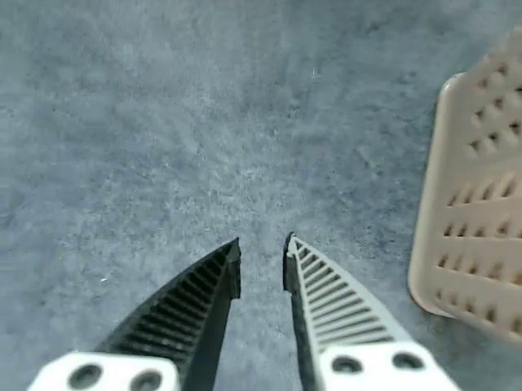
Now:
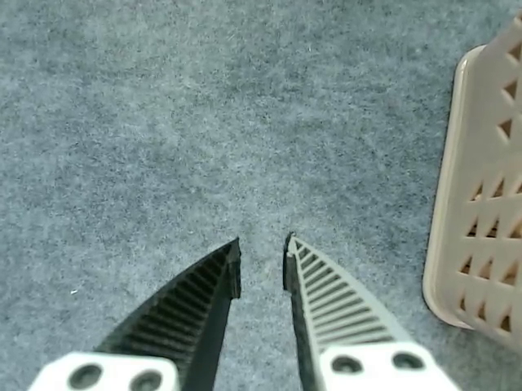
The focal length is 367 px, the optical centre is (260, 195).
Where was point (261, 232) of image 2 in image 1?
[269, 231]
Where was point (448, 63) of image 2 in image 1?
[432, 88]
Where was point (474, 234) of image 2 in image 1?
[448, 234]
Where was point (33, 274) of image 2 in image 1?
[68, 265]
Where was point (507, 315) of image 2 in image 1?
[472, 299]
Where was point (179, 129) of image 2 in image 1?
[197, 139]
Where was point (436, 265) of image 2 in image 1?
[420, 262]
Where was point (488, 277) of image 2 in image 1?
[459, 271]
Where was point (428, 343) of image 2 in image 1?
[412, 331]
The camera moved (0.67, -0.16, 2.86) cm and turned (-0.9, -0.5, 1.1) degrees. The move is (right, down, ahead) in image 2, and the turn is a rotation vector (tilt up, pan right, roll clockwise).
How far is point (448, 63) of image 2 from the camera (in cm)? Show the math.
Same point in image 1: (432, 88)
Lens distortion: small
With the camera's turn undone = (432, 88) rotated by (0.9, 0.5, -1.1) degrees = (435, 78)
Disparity in y = 78 - 63 = 15 px
Pixels from centre = 78 - 195 = -117 px
Depth = (focal length * move down - pixels from centre * move ahead) / disparity = (367 * (-0.16) - (-117) * 2.86) / 15 = (-58.72 - (-334.62)) / 15 = 275.9 / 15 = 18.4 cm
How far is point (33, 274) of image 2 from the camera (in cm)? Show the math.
Same point in image 1: (68, 265)
Lens distortion: small
With the camera's turn undone = (68, 265) rotated by (0.9, 0.5, -1.1) degrees = (74, 262)
Disparity in x = 74 - 33 = 41 px
Pixels from centre = 74 - 260 = -186 px
Depth = (focal length * move right - pixels from centre * move ahead) / disparity = (367 * 0.67 - (-186) * 2.86) / 41 = (245.89 - (-531.96)) / 41 = 777.85 / 41 = 19.0 cm
